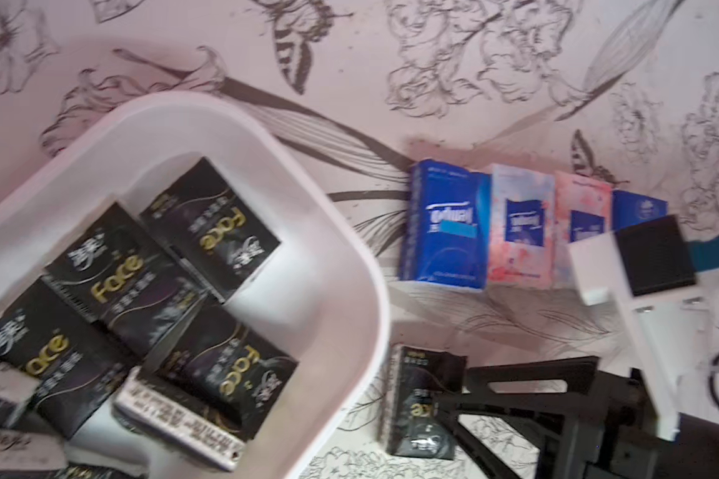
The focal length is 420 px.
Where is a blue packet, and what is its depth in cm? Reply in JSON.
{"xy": [451, 191], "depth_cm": 26.1}
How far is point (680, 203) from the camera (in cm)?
35.8
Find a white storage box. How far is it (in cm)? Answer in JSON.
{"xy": [313, 303], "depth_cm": 26.2}
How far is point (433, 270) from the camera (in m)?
0.255
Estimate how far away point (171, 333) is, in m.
0.216
